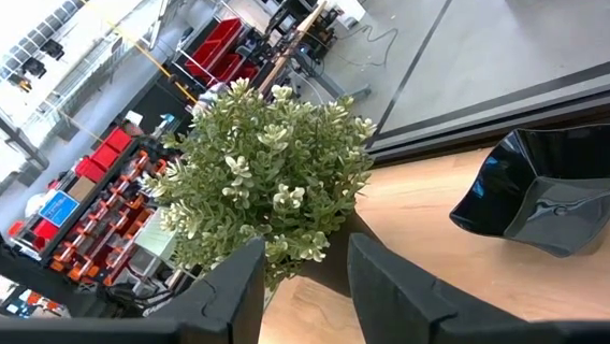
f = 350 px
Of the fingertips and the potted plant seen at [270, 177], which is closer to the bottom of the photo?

The fingertips are nearer the bottom of the photo than the potted plant seen at [270, 177].

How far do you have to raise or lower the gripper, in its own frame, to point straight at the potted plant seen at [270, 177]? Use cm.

Shift 2.4 centimeters down.

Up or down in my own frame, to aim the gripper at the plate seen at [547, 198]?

Go down.

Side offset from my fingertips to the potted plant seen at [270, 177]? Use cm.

Looks like 1.0 centimeters left.

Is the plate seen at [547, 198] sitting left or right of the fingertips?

That's right.

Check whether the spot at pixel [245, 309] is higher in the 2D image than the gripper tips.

No.

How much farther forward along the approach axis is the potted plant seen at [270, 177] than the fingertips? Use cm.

Still 13.7 centimeters.

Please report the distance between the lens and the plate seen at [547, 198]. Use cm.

24.6 centimeters from the camera.

